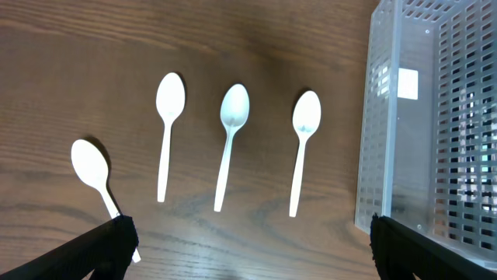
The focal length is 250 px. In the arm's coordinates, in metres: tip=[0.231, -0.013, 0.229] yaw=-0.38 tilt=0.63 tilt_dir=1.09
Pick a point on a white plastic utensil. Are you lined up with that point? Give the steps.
White plastic utensil: at (235, 106)
Where the gripper would land if lowered straight down: (235, 196)
Offset right in the picture ~ -0.003 m
Offset up in the picture ~ 0.117 m
Picture right, in the arm's axes = (cos(yaw), sin(yaw)) = (cos(-0.38), sin(-0.38)) = (0.929, -0.371)
Picture up, in the arm's axes = (-sin(yaw), cos(yaw)) = (0.371, 0.929)
Move = offset right * picture right + offset up * picture up = -0.003 * (0.929, -0.371) + 0.117 * (0.371, 0.929) = (0.041, 0.110) m
Goal = tip + move = (0.231, -0.013) + (0.041, 0.110) = (0.272, 0.097) m
Length of the move = sqrt(0.041**2 + 0.110**2) = 0.117 m
Lined up (within 0.02 m)? 0.117 >= 0.02, so no
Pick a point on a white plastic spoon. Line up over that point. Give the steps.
White plastic spoon: at (90, 166)
Where the gripper would land if lowered straight down: (235, 196)
Offset right in the picture ~ -0.184 m
Offset up in the picture ~ 0.036 m
Picture right, in the arm's axes = (cos(yaw), sin(yaw)) = (cos(-0.38), sin(-0.38)) = (0.929, -0.371)
Picture up, in the arm's axes = (-sin(yaw), cos(yaw)) = (0.371, 0.929)
Move = offset right * picture right + offset up * picture up = -0.184 * (0.929, -0.371) + 0.036 * (0.371, 0.929) = (-0.158, 0.102) m
Goal = tip + move = (0.231, -0.013) + (-0.158, 0.102) = (0.073, 0.089) m
Length of the move = sqrt((-0.158)**2 + 0.102**2) = 0.188 m
Already lined up (within 0.02 m)? 0.188 >= 0.02, so no
